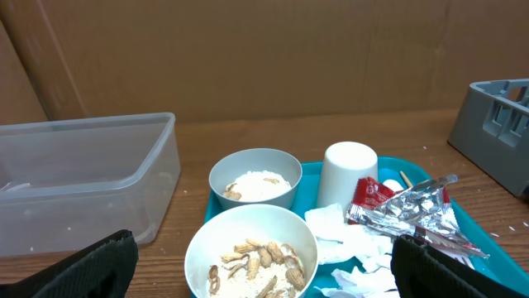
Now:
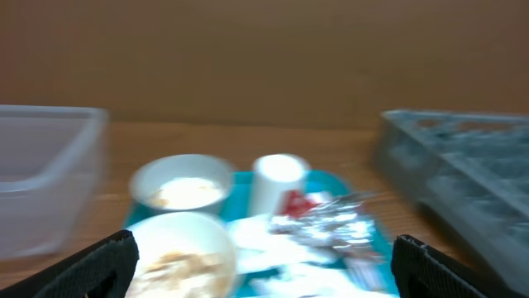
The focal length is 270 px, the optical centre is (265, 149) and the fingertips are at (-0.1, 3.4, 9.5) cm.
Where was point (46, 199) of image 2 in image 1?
[140, 195]
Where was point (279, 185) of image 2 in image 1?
[353, 173]
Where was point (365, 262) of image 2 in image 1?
[458, 255]
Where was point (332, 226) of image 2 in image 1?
[414, 215]
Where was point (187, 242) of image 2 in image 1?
[263, 233]
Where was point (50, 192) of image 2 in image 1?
[143, 189]
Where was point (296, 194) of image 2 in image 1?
[371, 181]
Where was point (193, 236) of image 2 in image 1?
[269, 226]
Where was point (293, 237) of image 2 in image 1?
[372, 227]
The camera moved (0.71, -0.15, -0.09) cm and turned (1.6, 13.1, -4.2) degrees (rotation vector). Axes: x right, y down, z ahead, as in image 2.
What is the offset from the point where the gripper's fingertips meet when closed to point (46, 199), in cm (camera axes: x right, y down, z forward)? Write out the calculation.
Match in image 1: (140, 195)
Lens distortion: small
Without the rotation = (140, 195) rotated by (-1.6, -13.1, 4.2) degrees = (49, 197)
Disparity in x = 49 - 46 = 3 px, too small to triangulate
Estimated depth ~ 24.2 cm
Right of the camera ~ -19.9 cm
Down from the camera ~ 4.5 cm
From the fingertips = (right, down, depth) - fingertips = (-19.9, 4.5, 24.2) - (-0.1, 3.4, 9.5) = (-19.8, 1.1, 14.7) cm
Between the fingers? no
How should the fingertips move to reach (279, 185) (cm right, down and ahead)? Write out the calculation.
Match in image 1: (353, 173)
Lens distortion: small
Without the rotation = (353, 173) rotated by (-1.6, -13.1, 4.2) degrees = (286, 183)
Disparity in x = 286 - 279 = 7 px, too small to triangulate
Estimated depth ~ 29.9 cm
Right of the camera = (x - centre x) * depth / focal length = (279 - 265) * 29.9 / 270 = 1.6 cm
Down from the camera = (y - centre y) * depth / focal length = (185 - 149) * 29.9 / 270 = 4.0 cm
From the fingertips = (right, down, depth) - fingertips = (1.6, 4.0, 29.9) - (-0.1, 3.4, 9.5) = (1.7, 0.6, 20.4) cm
Between the fingers? no
